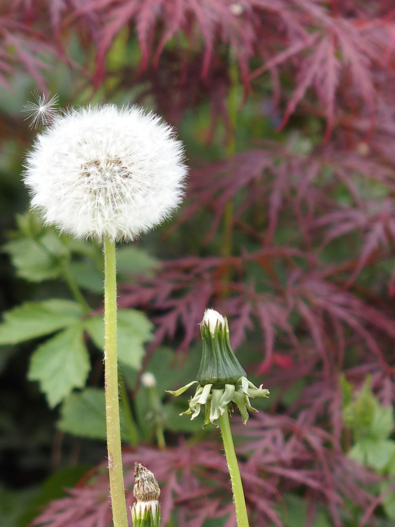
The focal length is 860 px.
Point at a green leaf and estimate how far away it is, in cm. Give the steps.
Pixel: (60, 364)
Opposite edges: (47, 399), (78, 323)
Size in pixels = sqrt((78 - 47)^2 + (399 - 323)^2) = 82 px
Actual size ≈ 3.1 cm
Distance from the camera = focal length * actual size / size in pixels = 860 * 3.1 / 82 = 32.5 cm
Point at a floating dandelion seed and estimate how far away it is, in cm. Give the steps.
Pixel: (40, 110)
Opposite edges: (29, 127), (54, 94)
Size in pixels = sqrt((54 - 29)^2 + (127 - 94)^2) = 41 px
Actual size ≈ 1.2 cm
Distance from the camera = focal length * actual size / size in pixels = 860 * 1.2 / 41 = 25.2 cm
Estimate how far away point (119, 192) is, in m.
0.22
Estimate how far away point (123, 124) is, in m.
0.23
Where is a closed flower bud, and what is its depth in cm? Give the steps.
Pixel: (220, 374)
Opposite edges: (212, 309), (223, 413)
Size in pixels = sqrt((223 - 212)^2 + (413 - 309)^2) = 105 px
Actual size ≈ 2.5 cm
Distance from the camera = focal length * actual size / size in pixels = 860 * 2.5 / 105 = 20.5 cm
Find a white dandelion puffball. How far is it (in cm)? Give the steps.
Pixel: (106, 172)
Opposite edges: (24, 175), (186, 167)
Size in pixels = sqrt((186 - 24)^2 + (175 - 167)^2) = 162 px
Actual size ≈ 4.3 cm
Distance from the camera = focal length * actual size / size in pixels = 860 * 4.3 / 162 = 22.8 cm
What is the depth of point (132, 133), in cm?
22.6
